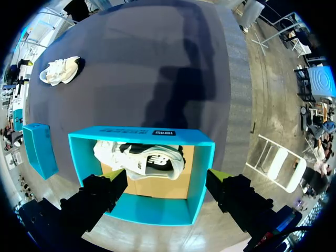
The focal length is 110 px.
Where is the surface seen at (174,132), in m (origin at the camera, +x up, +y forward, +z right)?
(-0.010, 0.286, 0.019)

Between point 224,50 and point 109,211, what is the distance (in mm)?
498

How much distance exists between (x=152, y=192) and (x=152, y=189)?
0.017 metres

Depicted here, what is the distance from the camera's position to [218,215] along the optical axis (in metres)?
1.262

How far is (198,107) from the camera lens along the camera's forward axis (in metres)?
0.334

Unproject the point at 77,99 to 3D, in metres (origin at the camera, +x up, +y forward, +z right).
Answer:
(0.118, 0.335, -0.371)

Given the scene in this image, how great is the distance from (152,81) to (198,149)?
0.813ft

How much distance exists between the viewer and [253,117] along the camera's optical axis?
3.443 feet

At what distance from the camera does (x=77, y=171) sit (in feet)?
0.775

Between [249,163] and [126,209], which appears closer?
[126,209]

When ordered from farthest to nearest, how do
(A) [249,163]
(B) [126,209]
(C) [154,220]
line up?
(A) [249,163]
(B) [126,209]
(C) [154,220]

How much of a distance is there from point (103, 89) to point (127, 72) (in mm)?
105

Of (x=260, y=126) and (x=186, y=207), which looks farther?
(x=260, y=126)

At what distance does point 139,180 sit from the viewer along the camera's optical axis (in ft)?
1.248

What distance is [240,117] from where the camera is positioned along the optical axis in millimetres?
337

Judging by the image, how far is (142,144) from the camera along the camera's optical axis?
0.284 metres

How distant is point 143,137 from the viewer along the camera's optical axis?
230 mm

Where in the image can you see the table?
[60,71]
